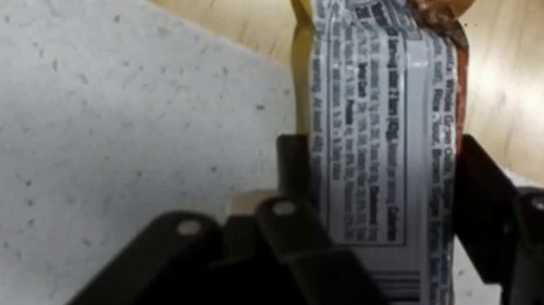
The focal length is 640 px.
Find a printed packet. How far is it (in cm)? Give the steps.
Pixel: (381, 45)
Endpoints: (299, 129), (459, 141)
Apparent size = √((459 - 299)² + (141 - 129)²) = 160 px
True size ≈ 3.8 cm
Depth = focal length × true size / apparent size = 640 × 3.8 / 160 = 15.2 cm
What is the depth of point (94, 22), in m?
0.221
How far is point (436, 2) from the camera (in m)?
0.159
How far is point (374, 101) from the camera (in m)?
0.151
